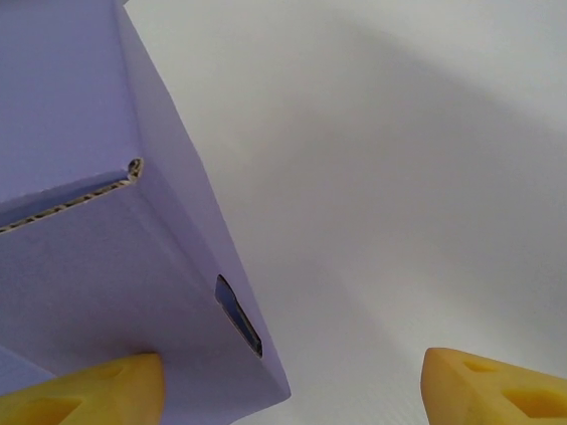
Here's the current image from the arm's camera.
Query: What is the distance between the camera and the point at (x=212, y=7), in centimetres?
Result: 43.9 cm
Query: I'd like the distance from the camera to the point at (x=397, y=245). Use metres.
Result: 0.252 m
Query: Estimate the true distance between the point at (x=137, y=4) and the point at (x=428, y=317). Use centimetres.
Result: 50.7 cm
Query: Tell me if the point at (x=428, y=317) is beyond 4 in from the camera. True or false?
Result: True
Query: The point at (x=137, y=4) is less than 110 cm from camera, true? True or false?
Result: True
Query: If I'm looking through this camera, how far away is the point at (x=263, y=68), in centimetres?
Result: 36.7 cm
